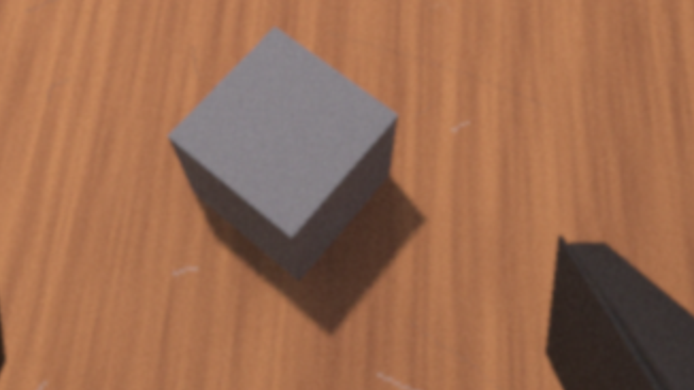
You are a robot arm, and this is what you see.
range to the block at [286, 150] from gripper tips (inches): 1.3
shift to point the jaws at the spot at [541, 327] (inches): right by 1.8, down by 1.0
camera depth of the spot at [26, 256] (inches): 6.1
